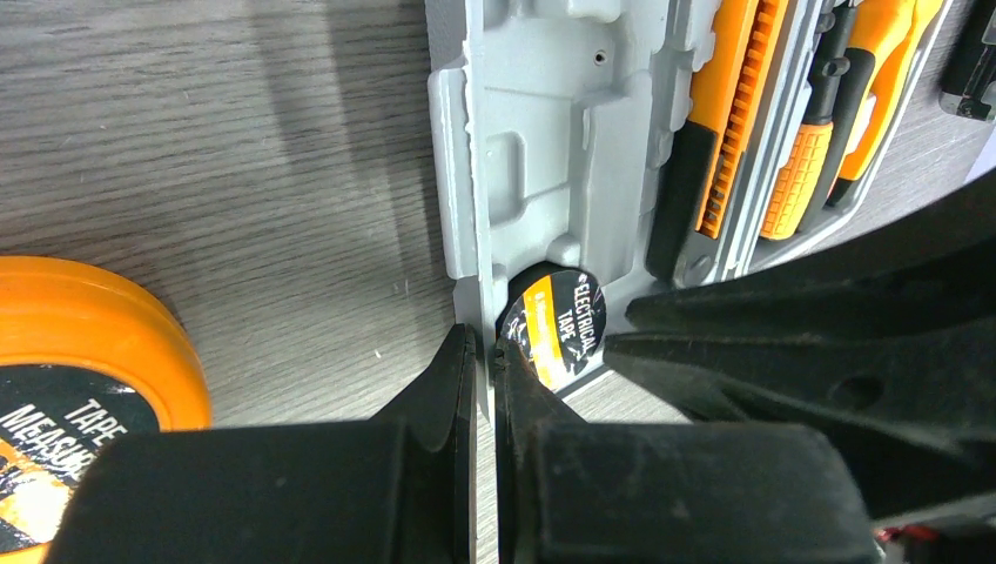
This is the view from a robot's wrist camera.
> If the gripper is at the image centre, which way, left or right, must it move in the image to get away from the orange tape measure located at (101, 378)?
right
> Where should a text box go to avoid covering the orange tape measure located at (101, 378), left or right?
right
